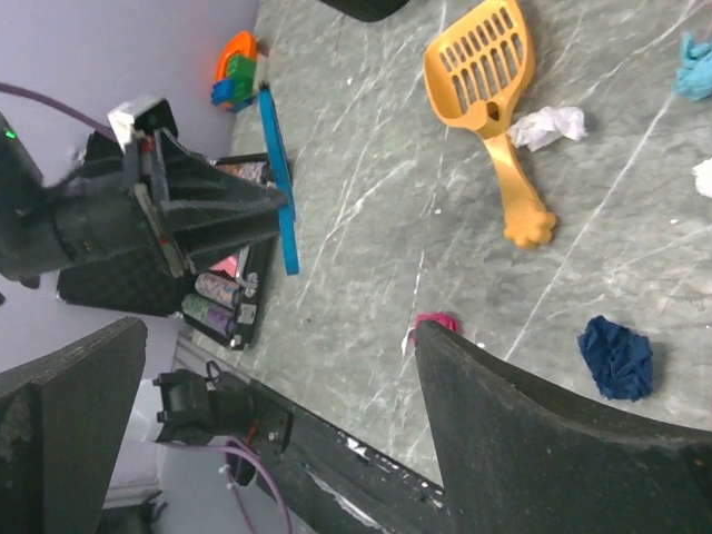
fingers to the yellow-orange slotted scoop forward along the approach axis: 38.0 centimeters
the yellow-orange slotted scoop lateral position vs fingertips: 18.4 centimeters right
